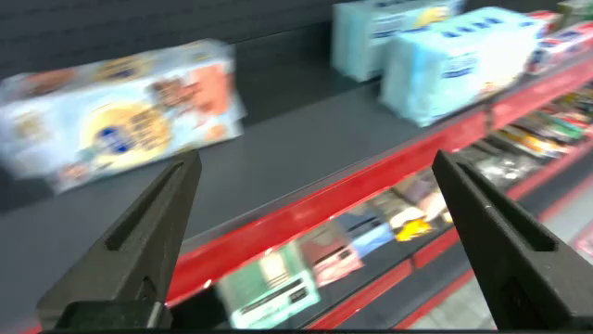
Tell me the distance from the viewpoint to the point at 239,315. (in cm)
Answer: Approx. 59.7 centimeters.
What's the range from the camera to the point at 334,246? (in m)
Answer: Approx. 0.720 meters.
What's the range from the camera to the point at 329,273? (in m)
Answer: Approx. 0.683 meters.
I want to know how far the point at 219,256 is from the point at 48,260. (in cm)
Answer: Approx. 15.3 centimeters.
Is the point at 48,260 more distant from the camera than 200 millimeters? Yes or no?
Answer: Yes.
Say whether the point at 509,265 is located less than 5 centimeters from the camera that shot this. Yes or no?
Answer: No.
